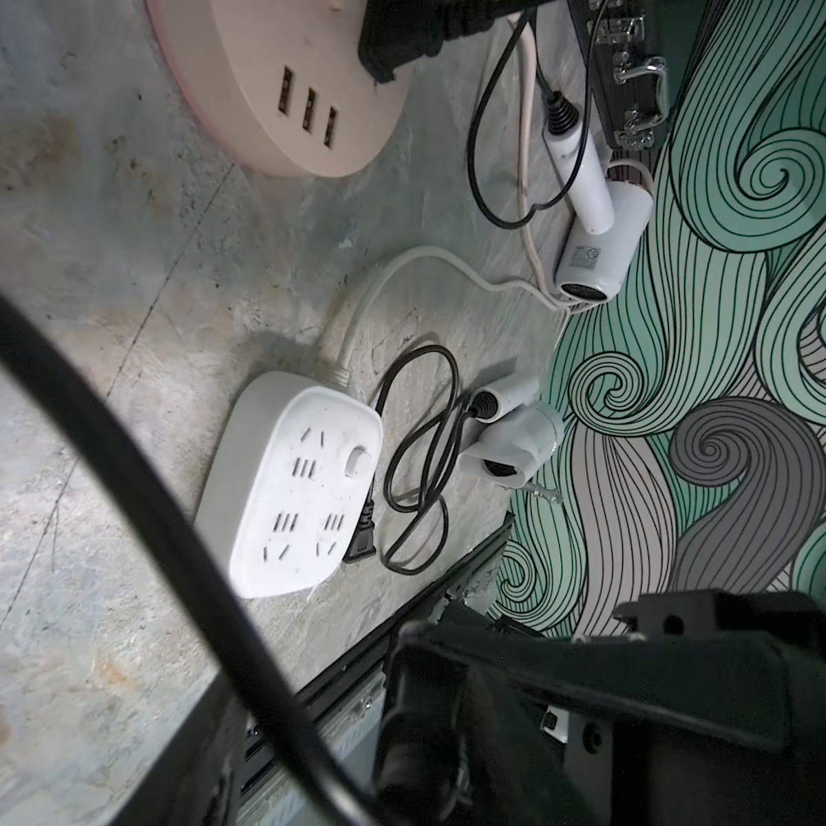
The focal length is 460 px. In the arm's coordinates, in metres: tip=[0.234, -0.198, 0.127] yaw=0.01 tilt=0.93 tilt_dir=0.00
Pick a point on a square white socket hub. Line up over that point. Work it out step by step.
Square white socket hub: at (301, 440)
Spot straight below the gripper: (73, 478)
Gap right in the image ≈ 0.080 m
Gap up in the image ≈ -0.012 m, ignoring height (the point only appears above the landing spot because of the viewpoint)
Image right, in the arm's axes = (cos(yaw), sin(yaw)) = (cos(0.01), sin(0.01)) = (1.000, 0.010)
Image up, in the arm's axes = (-sin(yaw), cos(yaw)) = (-0.010, 1.000)
Move = gap right × image right + gap up × image up = 0.080 × (1.000, 0.010) + (-0.012) × (-0.010, 1.000) = (0.080, -0.011) m
Goal = tip + move = (0.234, -0.198) + (0.080, -0.011) = (0.314, -0.209) m
Distance to move = √(0.080² + (-0.011)²) = 0.081 m
Lined up before moving (within 0.02 m)? 0.081 ≥ 0.02, so no
